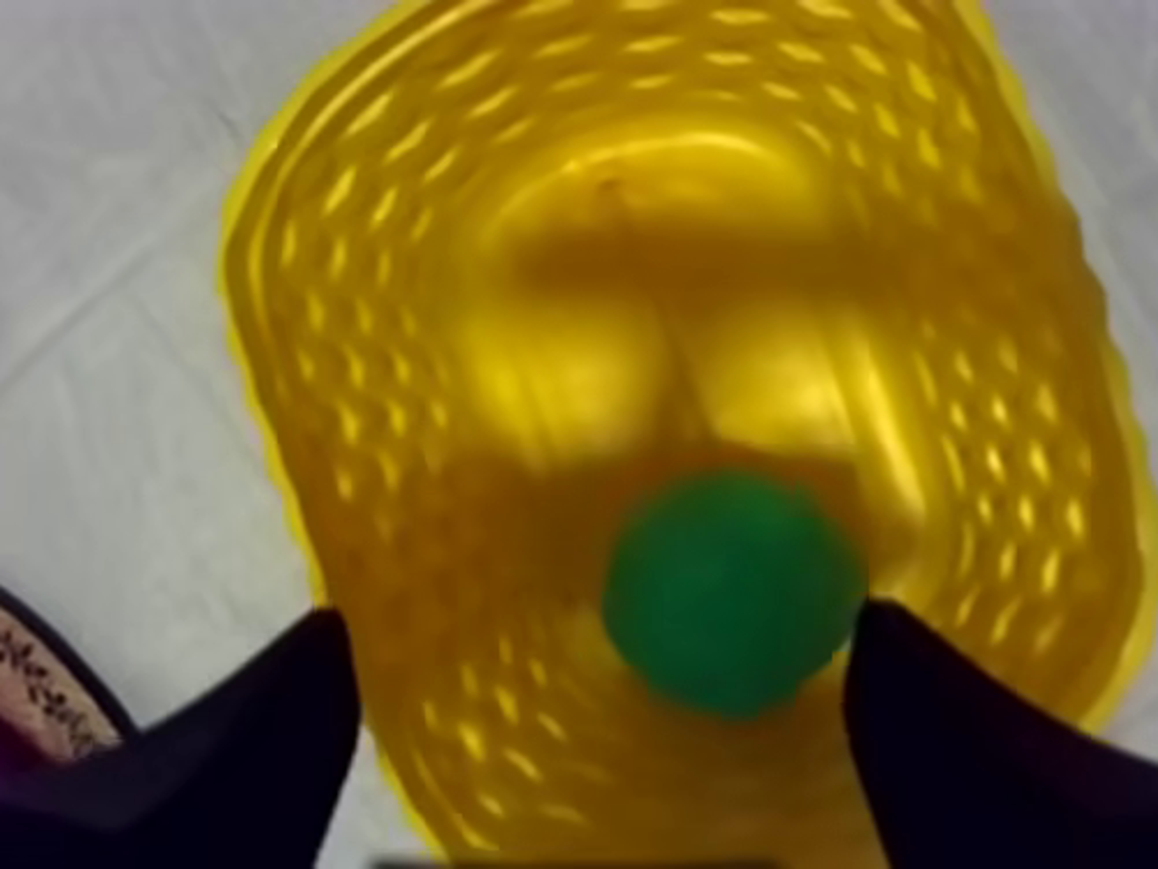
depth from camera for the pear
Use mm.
218 millimeters

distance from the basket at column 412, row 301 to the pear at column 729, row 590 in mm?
126 millimeters

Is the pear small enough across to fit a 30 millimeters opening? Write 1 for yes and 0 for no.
0

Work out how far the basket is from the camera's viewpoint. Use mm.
261 millimeters

